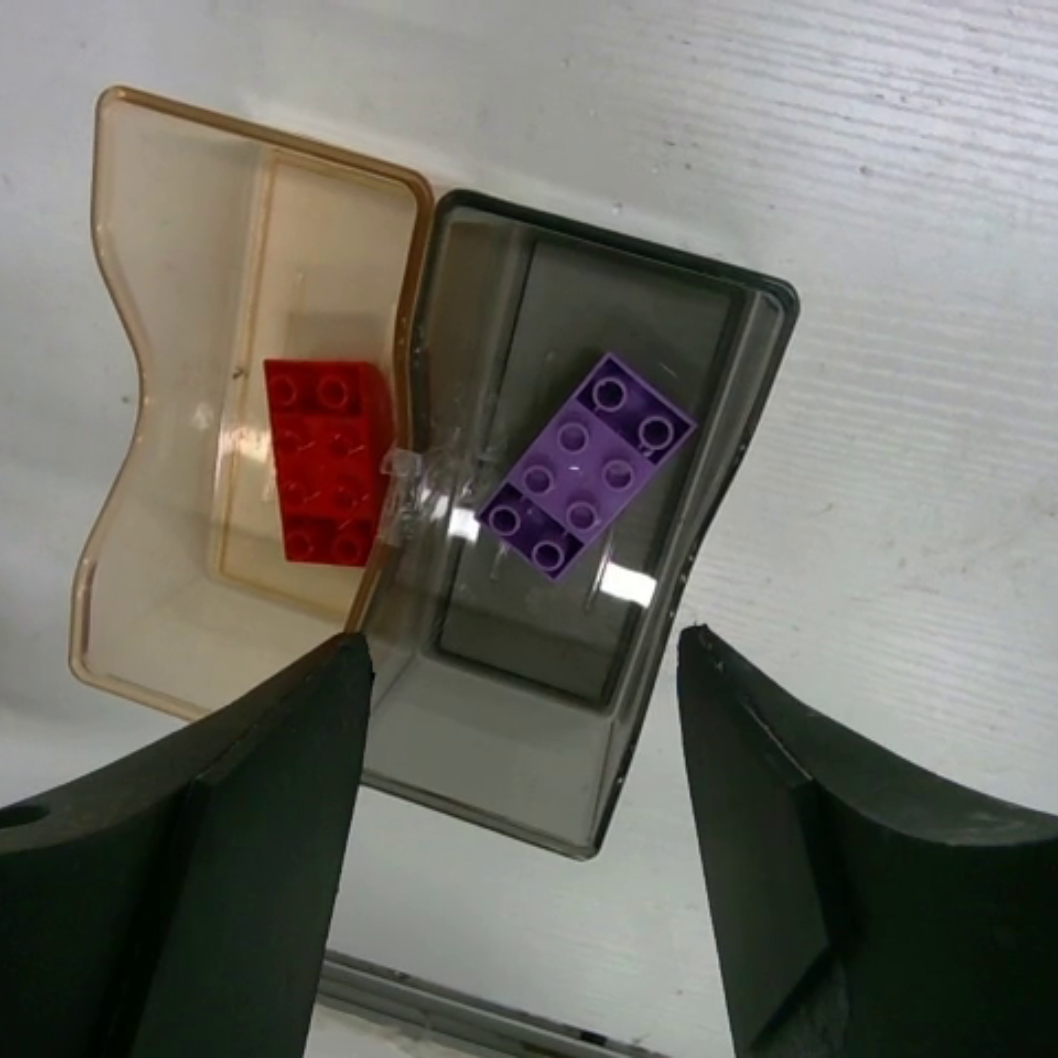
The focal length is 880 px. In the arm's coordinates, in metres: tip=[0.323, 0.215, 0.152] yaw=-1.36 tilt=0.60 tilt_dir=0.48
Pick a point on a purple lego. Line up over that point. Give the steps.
Purple lego: pixel (609, 439)
Going straight down, the gripper lands at: (600, 500)
Gap right in the picture ~ 0.002 m
Gap up in the picture ~ 0.018 m
Picture right, in the arm's axes = (cos(yaw), sin(yaw)) = (cos(-1.36), sin(-1.36)) = (0.209, -0.978)
Picture up, in the arm's axes = (-sin(yaw), cos(yaw)) = (0.978, 0.209)
Move = gap right * picture right + gap up * picture up = 0.002 * (0.209, -0.978) + 0.018 * (0.978, 0.209) = (0.018, 0.002) m
Goal = tip + move = (0.323, 0.215) + (0.018, 0.002) = (0.341, 0.217) m
Length of the move = sqrt(0.018**2 + 0.002**2) = 0.018 m
Lined up before the move (within 0.02 m)? 0.018 < 0.02, so yes
